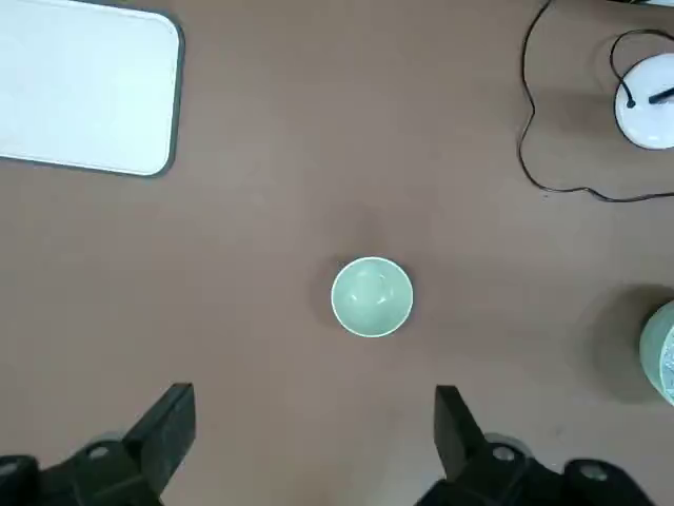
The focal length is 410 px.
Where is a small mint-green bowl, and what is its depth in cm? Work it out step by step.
Location: (371, 296)
Endpoints: (331, 296), (413, 296)
Span in the image = 413 − 331 = 82 px
True span ≈ 12.4 cm
Depth = focal length × true span ÷ span in the image = 410 × 12.4 ÷ 82 = 62.0 cm
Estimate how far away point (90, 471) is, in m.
0.089
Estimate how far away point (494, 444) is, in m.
0.101
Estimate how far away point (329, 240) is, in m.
0.647
